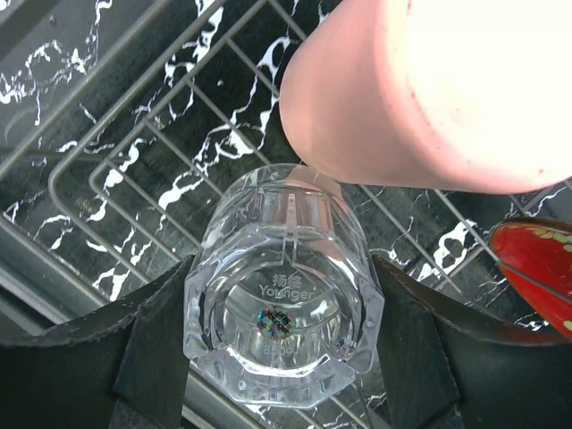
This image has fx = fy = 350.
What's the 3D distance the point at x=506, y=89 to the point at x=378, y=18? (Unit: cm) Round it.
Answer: Close to 3 cm.
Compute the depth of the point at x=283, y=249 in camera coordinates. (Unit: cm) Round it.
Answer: Roughly 10 cm.
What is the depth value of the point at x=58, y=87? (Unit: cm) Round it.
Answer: It's 20 cm away.
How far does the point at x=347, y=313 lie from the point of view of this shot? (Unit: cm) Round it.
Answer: About 9 cm.
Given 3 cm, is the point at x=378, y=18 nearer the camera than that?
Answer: No
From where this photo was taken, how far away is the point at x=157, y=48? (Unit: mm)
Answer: Around 200 mm.
